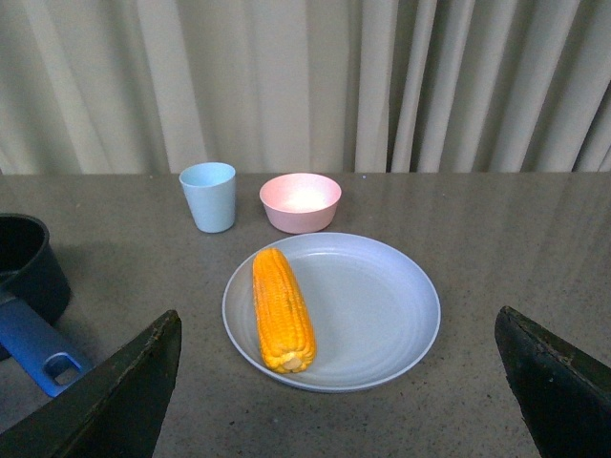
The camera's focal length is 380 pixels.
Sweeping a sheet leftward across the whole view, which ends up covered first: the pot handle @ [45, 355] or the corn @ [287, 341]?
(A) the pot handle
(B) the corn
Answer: (B) the corn
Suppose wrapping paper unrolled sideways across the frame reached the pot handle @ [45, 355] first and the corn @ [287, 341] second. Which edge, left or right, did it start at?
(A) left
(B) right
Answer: (A) left
